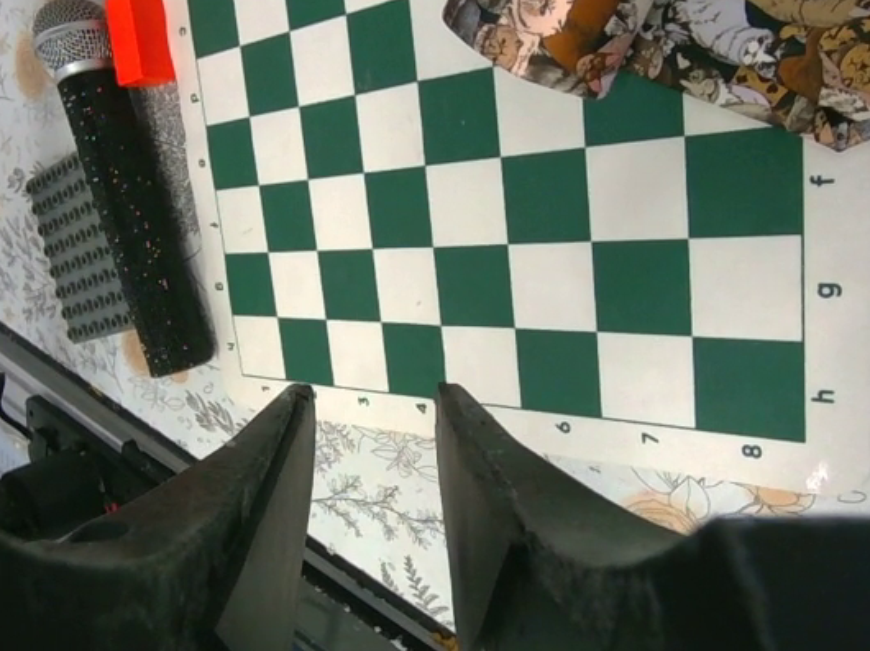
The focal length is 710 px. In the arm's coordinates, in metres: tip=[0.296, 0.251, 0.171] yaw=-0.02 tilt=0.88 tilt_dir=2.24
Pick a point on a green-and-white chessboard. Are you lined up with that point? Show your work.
Green-and-white chessboard: pixel (595, 258)
Going straight down, the gripper lands at: (636, 275)
Error right in the image ≈ -0.017 m
Error up in the image ≈ 0.005 m
Image right, in the arm's axes = (cos(yaw), sin(yaw)) = (cos(-0.02), sin(-0.02)) = (1.000, -0.020)
Image up, in the arm's axes = (-sin(yaw), cos(yaw)) = (0.020, 1.000)
Move = error right × image right + error up × image up = -0.017 × (1.000, -0.020) + 0.005 × (0.020, 1.000) = (-0.017, 0.005) m
Target = tip + move = (0.296, 0.251) + (-0.017, 0.005) = (0.279, 0.256) m
Length of the move = √((-0.017)² + 0.005²) = 0.018 m
Lined up (within 0.02 m)? 0.018 < 0.02, so yes
